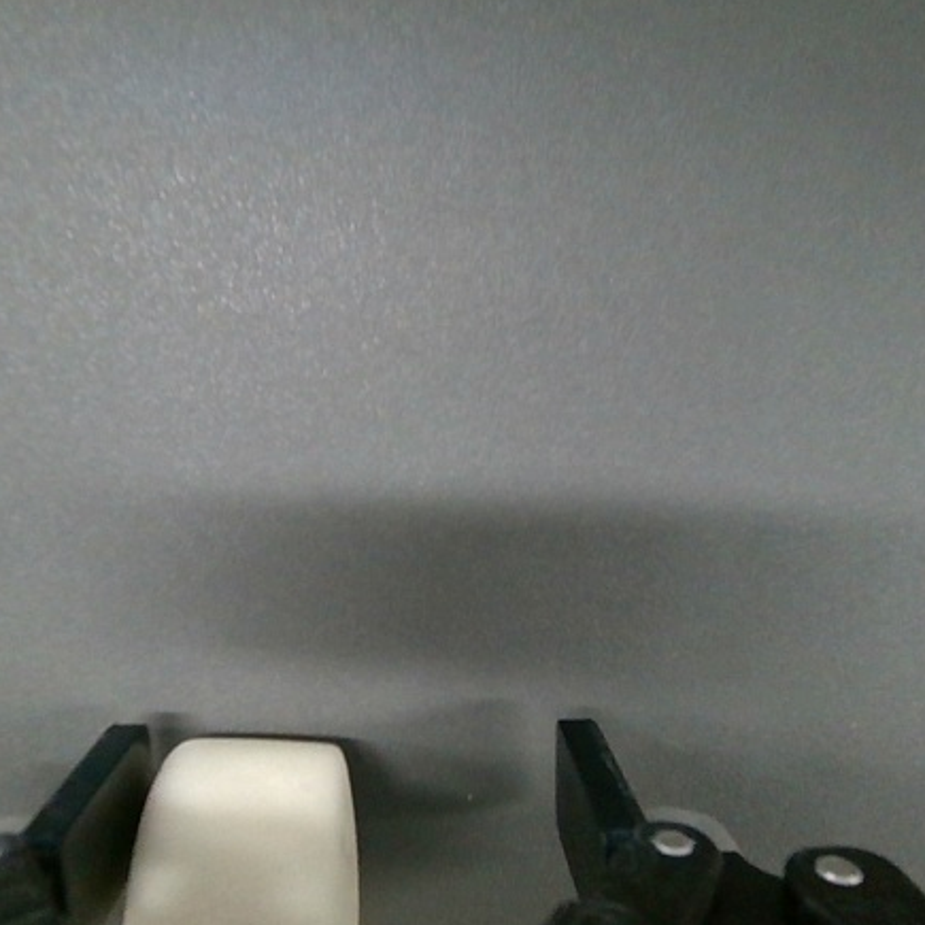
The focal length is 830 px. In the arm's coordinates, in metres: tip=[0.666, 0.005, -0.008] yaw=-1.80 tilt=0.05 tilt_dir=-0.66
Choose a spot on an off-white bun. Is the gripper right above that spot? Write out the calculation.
Off-white bun: pixel (249, 849)
Going straight down, the gripper lands at: (356, 786)
Offset right in the image ≈ -0.015 m
Offset up in the image ≈ 0.004 m
Image right, in the arm's axes = (cos(yaw), sin(yaw)) = (cos(-1.80), sin(-1.80)) = (-0.227, -0.974)
Image up, in the arm's axes = (-sin(yaw), cos(yaw)) = (0.974, -0.227)
Move = offset right × image right + offset up × image up = -0.015 × (-0.227, -0.974) + 0.004 × (0.974, -0.227) = (0.007, 0.014) m
Goal = tip + move = (0.666, 0.005) + (0.007, 0.014) = (0.673, 0.019) m
Distance to move = √(0.007² + 0.014²) = 0.016 m
Lined up (within 0.02 m)? 0.016 < 0.02, so yes
